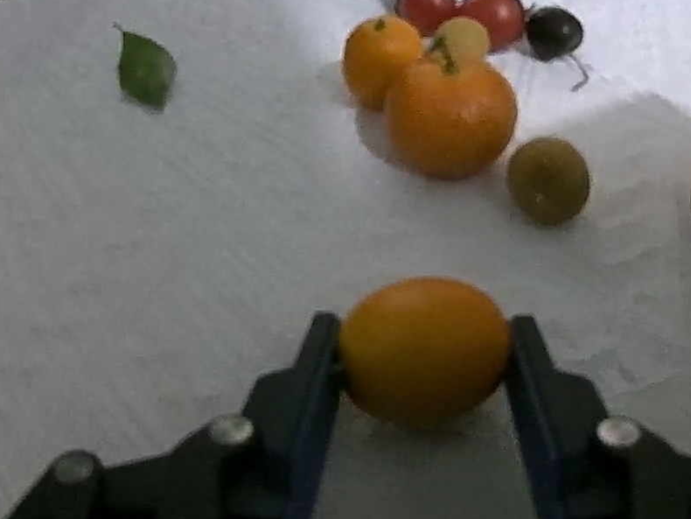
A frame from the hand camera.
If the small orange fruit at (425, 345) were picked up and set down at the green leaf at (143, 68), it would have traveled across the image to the left.
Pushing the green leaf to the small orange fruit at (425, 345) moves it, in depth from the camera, closer
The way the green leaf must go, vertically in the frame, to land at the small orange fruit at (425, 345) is down.
